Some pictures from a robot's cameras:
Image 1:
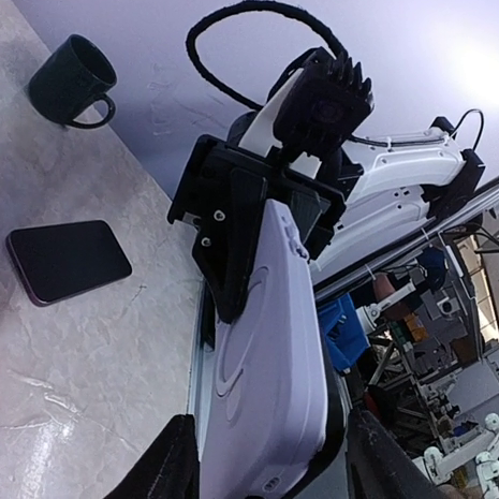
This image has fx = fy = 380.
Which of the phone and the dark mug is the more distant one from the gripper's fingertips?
The dark mug
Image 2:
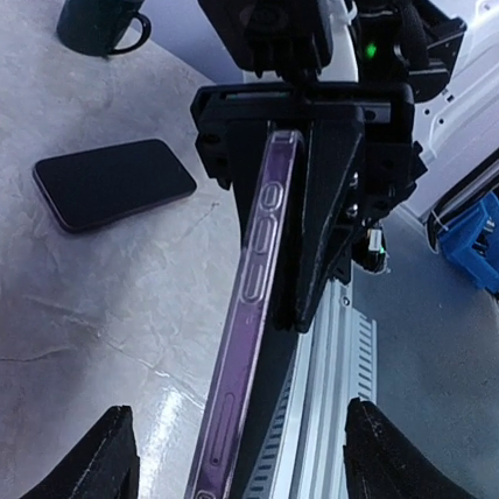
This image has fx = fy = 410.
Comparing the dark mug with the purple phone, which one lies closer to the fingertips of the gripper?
The purple phone
